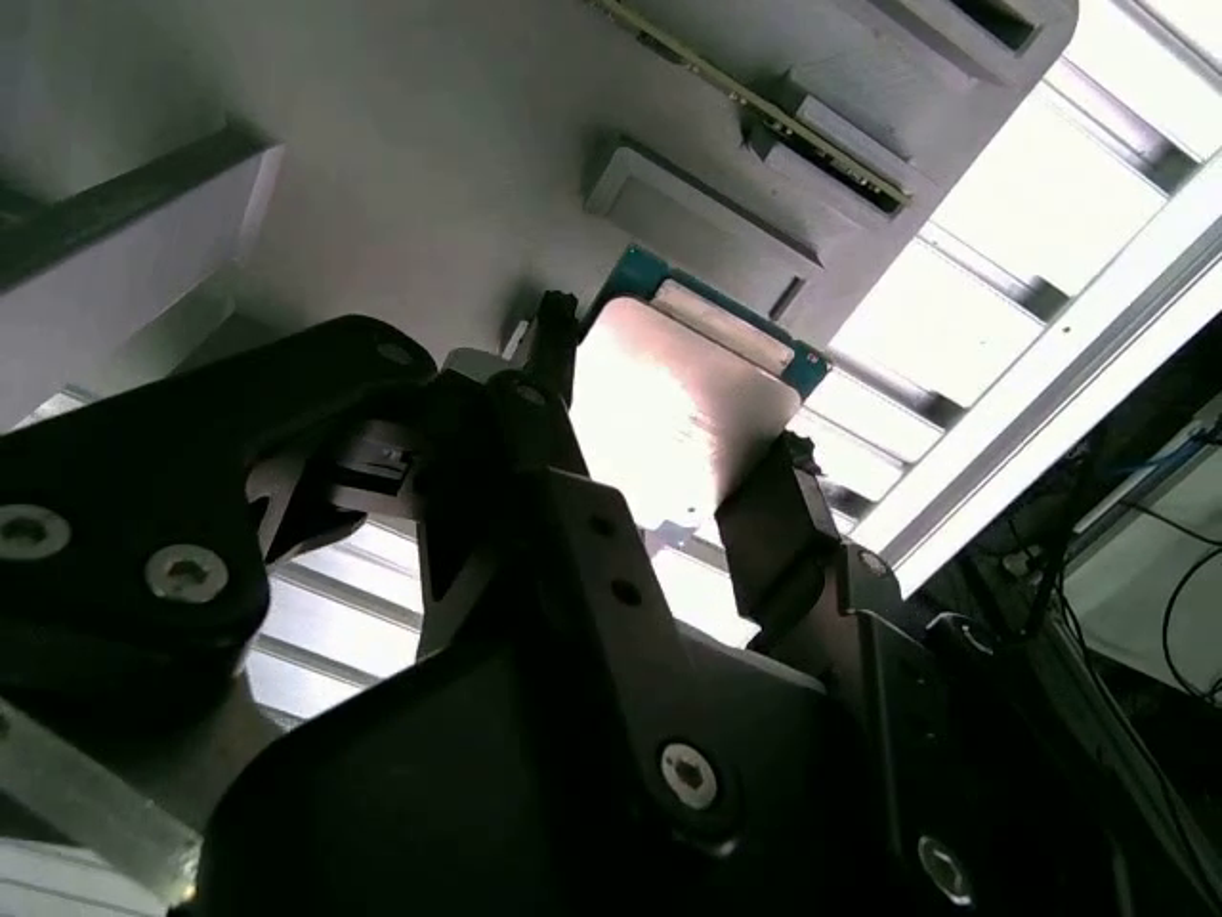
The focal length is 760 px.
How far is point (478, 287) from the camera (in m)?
0.195
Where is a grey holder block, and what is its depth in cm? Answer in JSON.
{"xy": [642, 191], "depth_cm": 17.1}
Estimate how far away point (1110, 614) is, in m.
1.233
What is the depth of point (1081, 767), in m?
0.089
